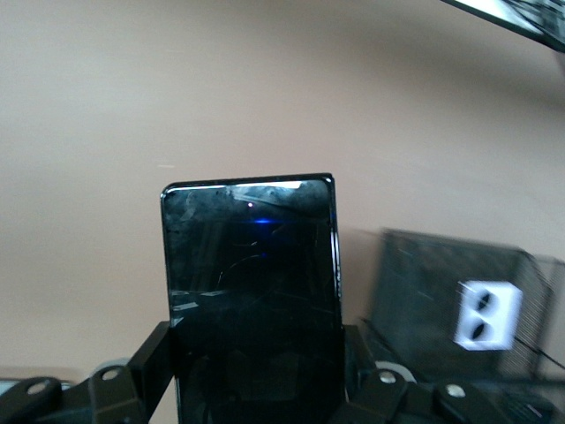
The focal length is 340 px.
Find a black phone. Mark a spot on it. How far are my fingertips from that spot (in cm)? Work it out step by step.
Where the fingertips would meet: at (262, 337), depth ≈ 16.4 cm
Black phone: at (252, 251), depth ≈ 13.6 cm
Ahead = object depth − fingertip depth = 13.6 − 16.4 = -2.8 cm
Right of the fingertips ≈ -0.2 cm
Down from the fingertips ≈ -4.5 cm
Straight-line distance = √(ahead² + right² + down²) = √((-2.8)² + (-0.2)² + (-4.5)²) = 5.3 cm
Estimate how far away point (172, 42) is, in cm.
40.3
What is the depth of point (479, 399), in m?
0.10
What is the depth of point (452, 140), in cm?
48.8
